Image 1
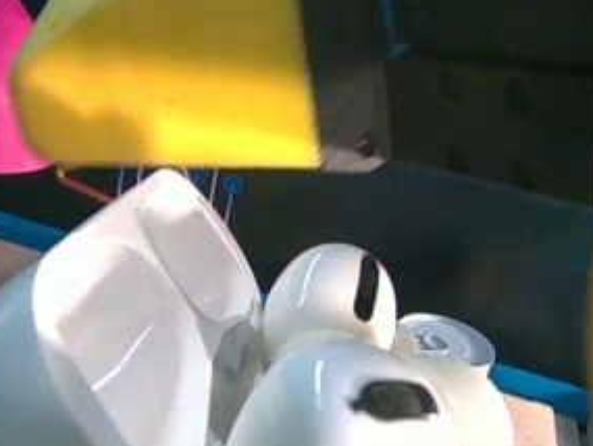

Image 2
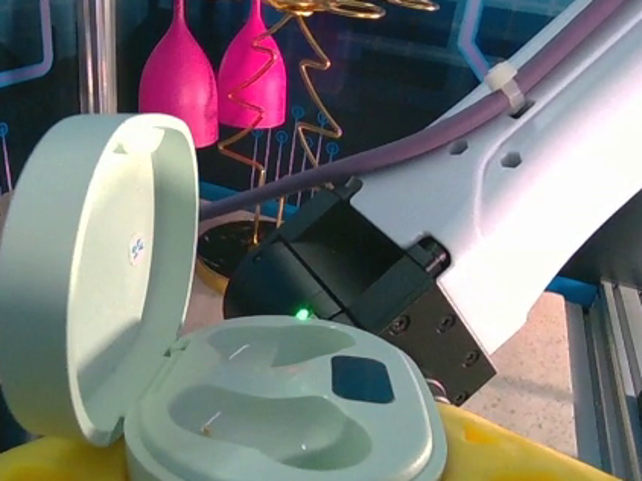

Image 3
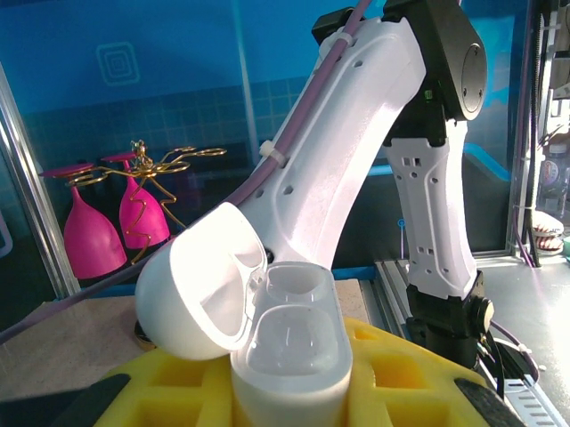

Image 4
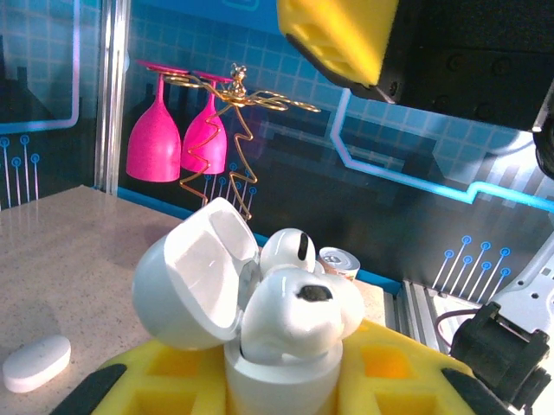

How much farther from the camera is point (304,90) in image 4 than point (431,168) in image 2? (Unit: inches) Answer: 18.0 inches
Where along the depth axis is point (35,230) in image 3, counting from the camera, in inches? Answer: around 29.8 inches
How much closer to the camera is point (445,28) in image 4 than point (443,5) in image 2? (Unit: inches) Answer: 21.7 inches
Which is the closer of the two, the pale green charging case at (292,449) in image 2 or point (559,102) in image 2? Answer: the pale green charging case at (292,449) in image 2
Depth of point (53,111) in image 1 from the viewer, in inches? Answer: around 4.8 inches
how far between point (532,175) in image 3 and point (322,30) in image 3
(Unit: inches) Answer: around 23.8 inches
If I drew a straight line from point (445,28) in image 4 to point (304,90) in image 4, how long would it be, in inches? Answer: around 21.5 inches
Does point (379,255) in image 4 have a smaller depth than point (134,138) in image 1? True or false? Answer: false
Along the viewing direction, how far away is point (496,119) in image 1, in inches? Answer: around 5.9 inches
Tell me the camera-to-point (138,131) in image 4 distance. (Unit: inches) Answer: around 19.8 inches
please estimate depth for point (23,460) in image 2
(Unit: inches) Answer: around 2.7 inches
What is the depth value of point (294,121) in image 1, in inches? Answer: around 6.0 inches
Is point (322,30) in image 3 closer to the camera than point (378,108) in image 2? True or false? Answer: true
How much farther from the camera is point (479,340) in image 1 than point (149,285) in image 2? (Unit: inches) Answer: 20.4 inches
